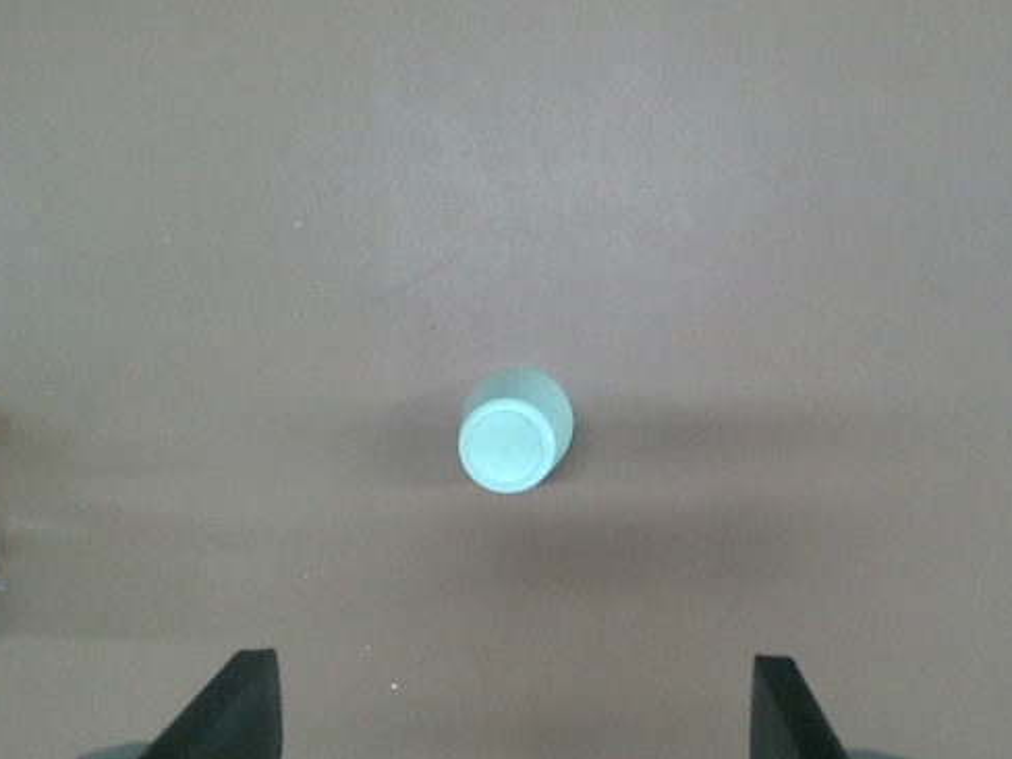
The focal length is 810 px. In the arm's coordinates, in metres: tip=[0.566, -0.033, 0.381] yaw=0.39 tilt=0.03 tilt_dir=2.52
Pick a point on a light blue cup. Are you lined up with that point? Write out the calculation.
Light blue cup: at (515, 440)
Spot straight below the gripper: (563, 429)
Error right in the picture ≈ -0.027 m
Error up in the picture ≈ -0.001 m
Picture right, in the arm's axes = (cos(yaw), sin(yaw)) = (cos(0.39), sin(0.39)) = (0.925, 0.380)
Picture up, in the arm's axes = (-sin(yaw), cos(yaw)) = (-0.380, 0.925)
Move = error right × picture right + error up × picture up = -0.027 × (0.925, 0.380) + (-0.001) × (-0.380, 0.925) = (-0.025, -0.011) m
New position = tip + move = (0.566, -0.033) + (-0.025, -0.011) = (0.541, -0.044) m
Distance to move = √((-0.025)² + (-0.011)²) = 0.027 m
Lined up (within 0.02 m)? 0.027 ≥ 0.02, so no
